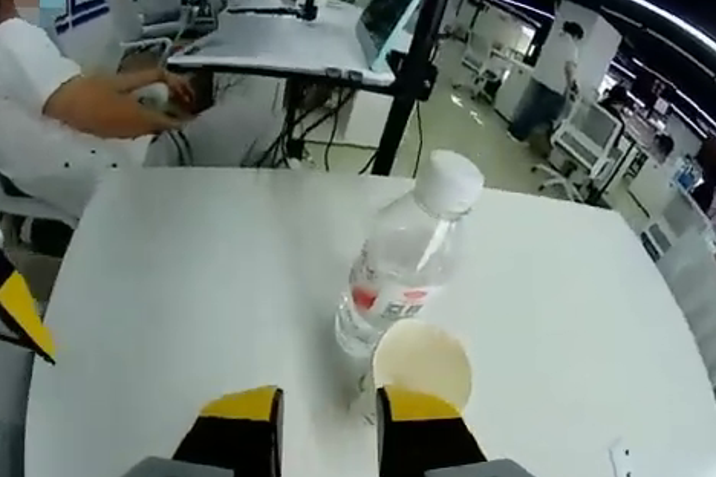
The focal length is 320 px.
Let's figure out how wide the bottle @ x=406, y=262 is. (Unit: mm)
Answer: 55 mm.
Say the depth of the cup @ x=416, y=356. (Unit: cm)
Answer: 19.2 cm.
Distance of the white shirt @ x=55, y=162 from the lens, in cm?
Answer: 43.7 cm.
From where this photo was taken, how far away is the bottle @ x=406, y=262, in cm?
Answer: 17.2 cm.
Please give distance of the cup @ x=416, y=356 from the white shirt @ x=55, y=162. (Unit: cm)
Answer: 64.6 cm.
